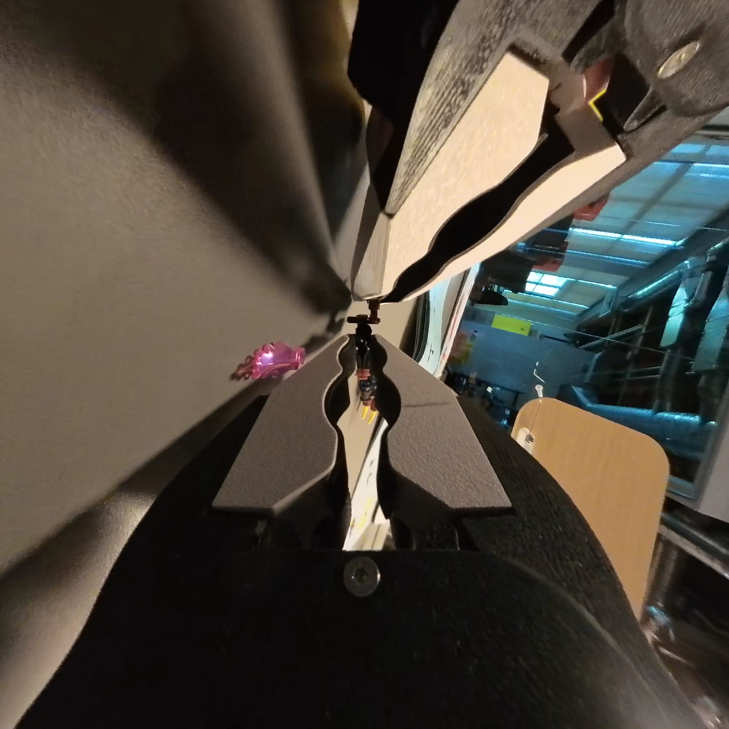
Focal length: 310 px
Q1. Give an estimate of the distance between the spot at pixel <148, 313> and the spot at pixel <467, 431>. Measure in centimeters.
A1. 8.2 centimeters

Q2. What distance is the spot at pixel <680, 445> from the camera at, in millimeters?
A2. 3071 millimeters

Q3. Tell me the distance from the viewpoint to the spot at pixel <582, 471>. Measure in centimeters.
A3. 45.8 centimeters

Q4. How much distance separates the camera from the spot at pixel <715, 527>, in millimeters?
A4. 2274 millimeters

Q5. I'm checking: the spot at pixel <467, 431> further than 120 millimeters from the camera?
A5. no

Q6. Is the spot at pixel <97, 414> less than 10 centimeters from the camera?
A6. yes

